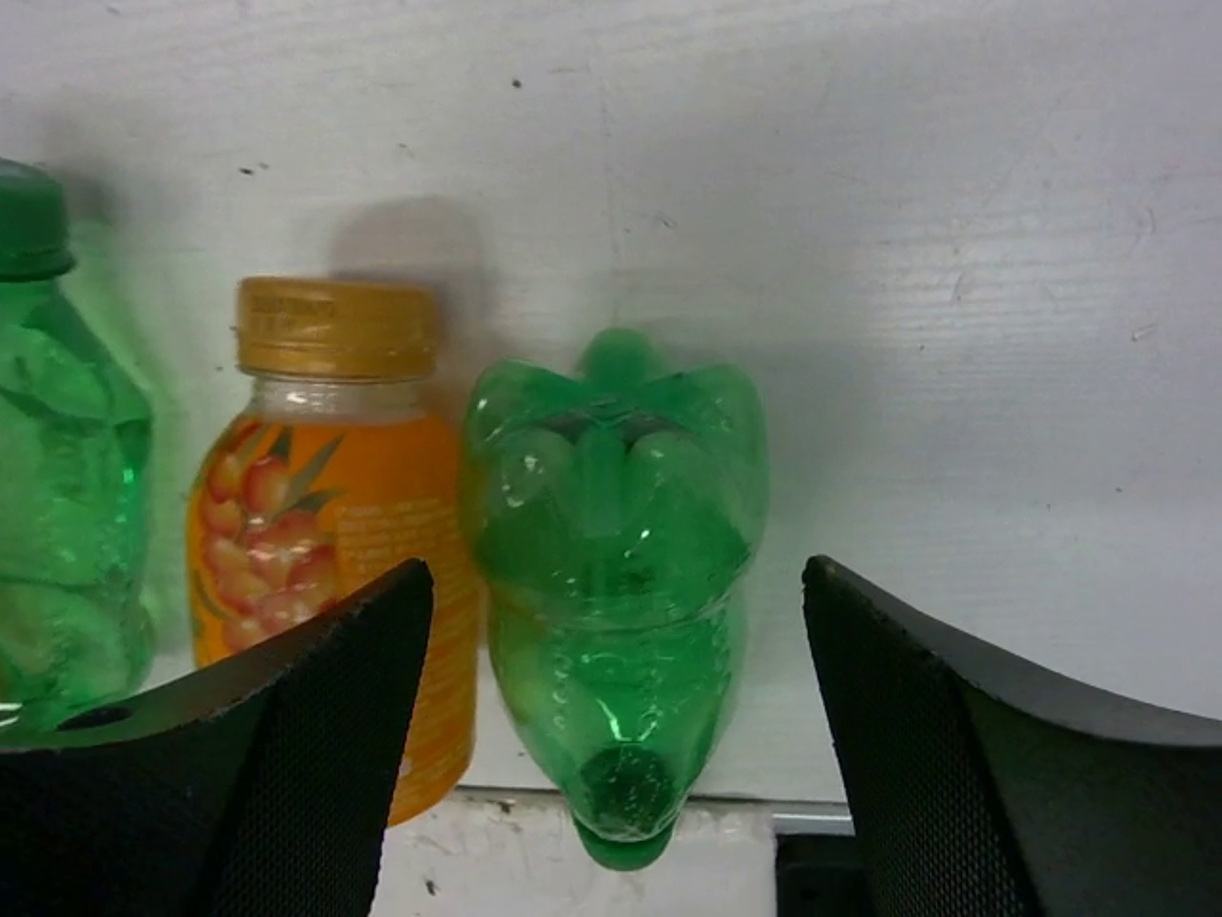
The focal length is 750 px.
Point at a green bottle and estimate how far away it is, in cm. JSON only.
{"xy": [617, 478], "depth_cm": 12.3}
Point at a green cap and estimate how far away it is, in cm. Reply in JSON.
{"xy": [35, 253], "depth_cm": 15.5}
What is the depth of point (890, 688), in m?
0.102
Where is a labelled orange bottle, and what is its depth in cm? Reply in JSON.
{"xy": [329, 482], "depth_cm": 14.2}
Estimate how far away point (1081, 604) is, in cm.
18.6
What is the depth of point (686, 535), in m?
0.126
